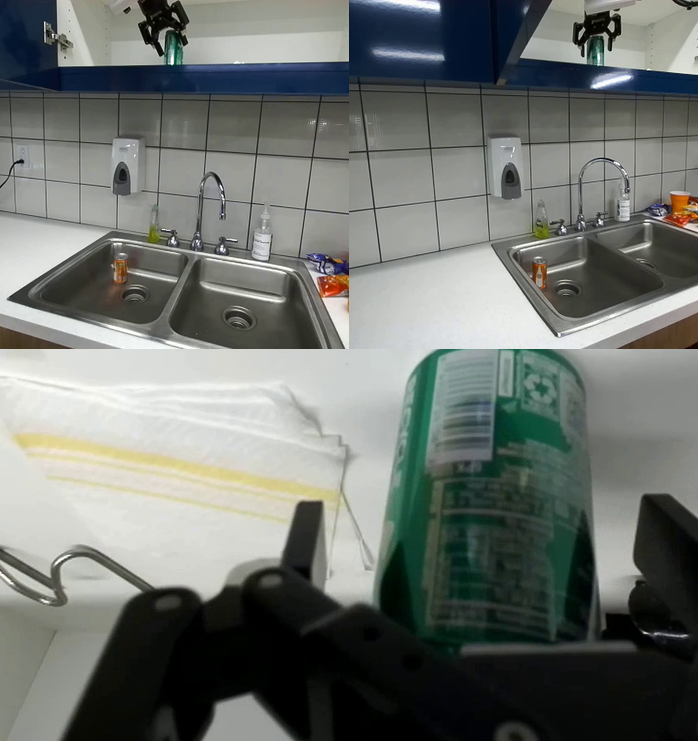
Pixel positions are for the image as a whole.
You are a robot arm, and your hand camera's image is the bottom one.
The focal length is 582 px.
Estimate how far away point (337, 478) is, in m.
0.245
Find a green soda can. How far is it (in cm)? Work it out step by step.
Location: (493, 477)
Opposite edges: (388, 498), (591, 487)
Size in the image = √((591 − 388)² + (498 − 487)²) = 203 px
Real size ≈ 5.4 cm
Distance from the camera = focal length × real size ÷ size in the image = 582 × 5.4 ÷ 203 = 15.5 cm
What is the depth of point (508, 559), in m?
0.132
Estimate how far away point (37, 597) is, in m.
0.387
